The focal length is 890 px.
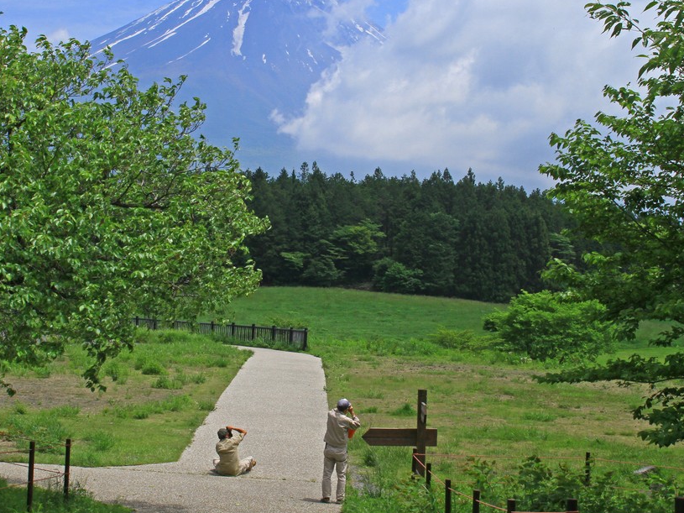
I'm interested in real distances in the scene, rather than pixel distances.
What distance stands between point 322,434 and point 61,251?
12.8 metres

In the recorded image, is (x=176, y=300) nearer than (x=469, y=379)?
Yes

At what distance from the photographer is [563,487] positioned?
34.6 ft

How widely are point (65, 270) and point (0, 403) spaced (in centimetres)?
1335

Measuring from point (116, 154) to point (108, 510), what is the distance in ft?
14.9

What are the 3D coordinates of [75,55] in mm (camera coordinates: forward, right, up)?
(13623, -4135, 3119)

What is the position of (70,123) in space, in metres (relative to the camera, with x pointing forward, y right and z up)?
(11.16, -3.45, 1.69)

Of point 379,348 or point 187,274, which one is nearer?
point 187,274

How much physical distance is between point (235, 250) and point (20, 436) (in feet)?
21.3

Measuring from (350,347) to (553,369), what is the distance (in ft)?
46.1

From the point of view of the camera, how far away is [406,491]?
10476 millimetres

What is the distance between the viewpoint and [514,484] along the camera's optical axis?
446 inches

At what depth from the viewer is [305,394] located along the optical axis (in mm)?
28288

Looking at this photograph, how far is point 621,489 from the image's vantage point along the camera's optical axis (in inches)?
477

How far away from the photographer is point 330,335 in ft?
206

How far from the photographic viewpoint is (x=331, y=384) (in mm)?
31380

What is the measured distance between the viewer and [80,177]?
10.7 meters

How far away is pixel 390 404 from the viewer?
2617 centimetres

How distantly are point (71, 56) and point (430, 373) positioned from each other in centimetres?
2682

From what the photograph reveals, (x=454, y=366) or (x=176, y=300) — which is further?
(x=454, y=366)

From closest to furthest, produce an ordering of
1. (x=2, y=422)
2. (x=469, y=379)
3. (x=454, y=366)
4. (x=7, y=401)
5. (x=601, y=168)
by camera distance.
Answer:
(x=601, y=168) < (x=2, y=422) < (x=7, y=401) < (x=469, y=379) < (x=454, y=366)

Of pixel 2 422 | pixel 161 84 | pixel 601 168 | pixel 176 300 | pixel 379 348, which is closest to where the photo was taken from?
pixel 601 168

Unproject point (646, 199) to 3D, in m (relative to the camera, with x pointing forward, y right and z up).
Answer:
(10.28, 3.45, 0.65)
